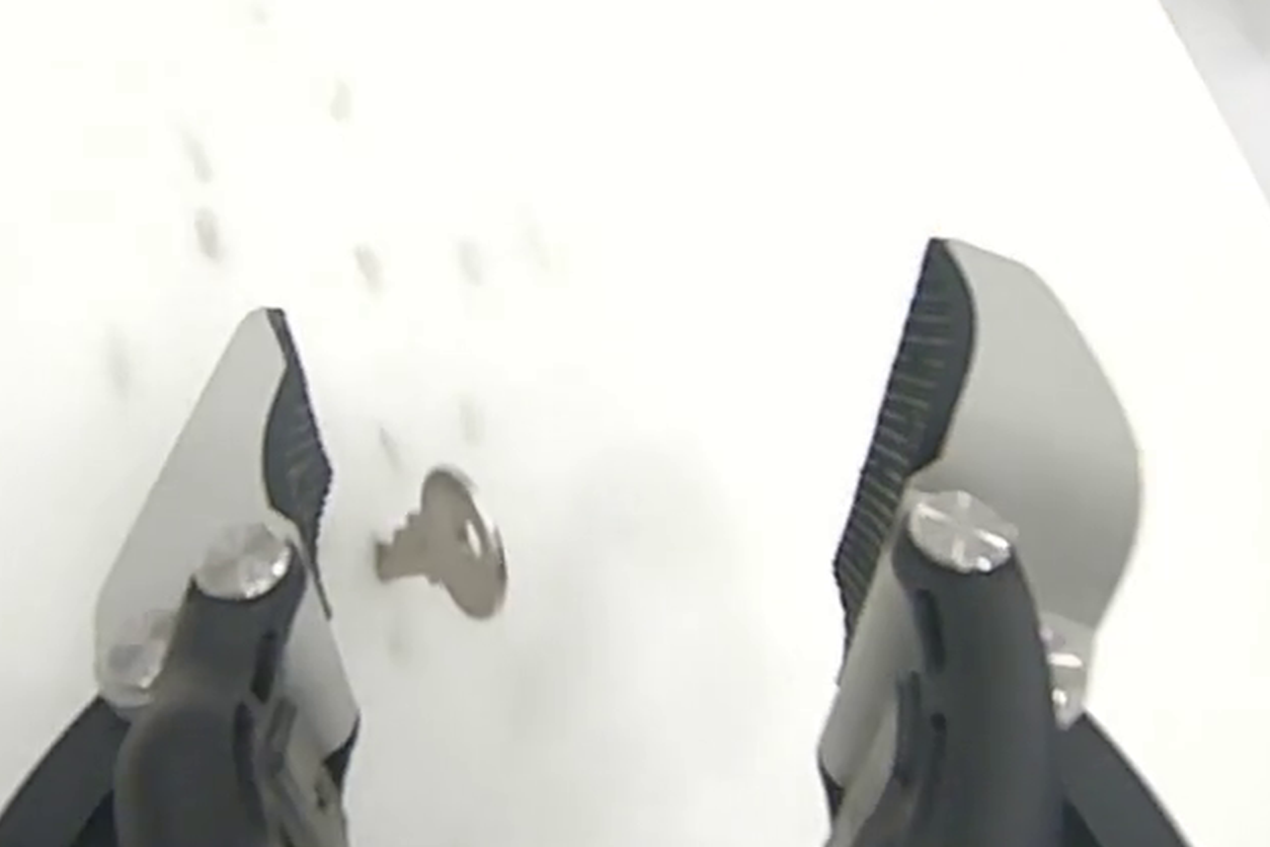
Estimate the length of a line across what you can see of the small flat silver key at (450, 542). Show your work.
True size ≈ 1.7 cm
Edge pixels: (432, 588), (473, 486)
Size in pixels = √((473 − 432)² + (588 − 486)²) = 110 px
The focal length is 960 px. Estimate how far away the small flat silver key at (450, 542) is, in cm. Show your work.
Distance = focal length × true size / size in pixels = 960 × 1.7 / 110 = 14.8 cm
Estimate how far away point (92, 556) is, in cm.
13.0
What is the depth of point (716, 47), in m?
0.209
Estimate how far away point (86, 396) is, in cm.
13.6
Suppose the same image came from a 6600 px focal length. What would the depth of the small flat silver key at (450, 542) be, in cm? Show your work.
Distance = focal length × true size / size in pixels = 6600 × 1.7 / 110 = 102.0 cm
